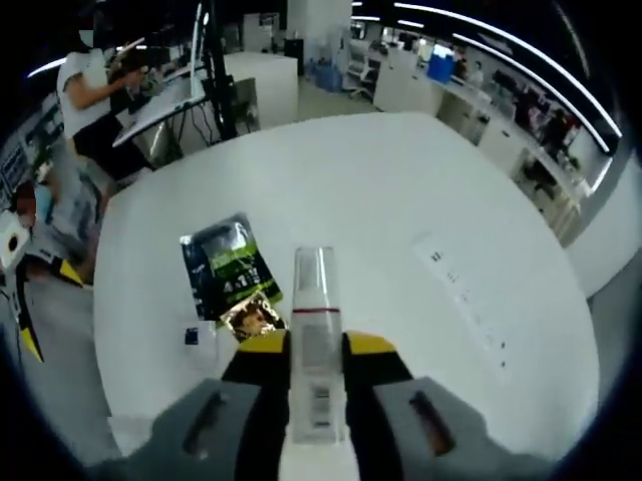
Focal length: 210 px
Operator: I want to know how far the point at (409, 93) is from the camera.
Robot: around 1.833 meters
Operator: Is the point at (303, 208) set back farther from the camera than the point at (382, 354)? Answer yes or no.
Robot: yes
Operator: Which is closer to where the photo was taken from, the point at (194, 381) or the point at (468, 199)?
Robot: the point at (194, 381)
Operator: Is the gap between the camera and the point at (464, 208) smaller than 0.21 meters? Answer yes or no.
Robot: no
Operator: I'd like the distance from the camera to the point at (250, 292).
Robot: around 0.252 meters
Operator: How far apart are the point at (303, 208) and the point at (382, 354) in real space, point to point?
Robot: around 0.277 meters
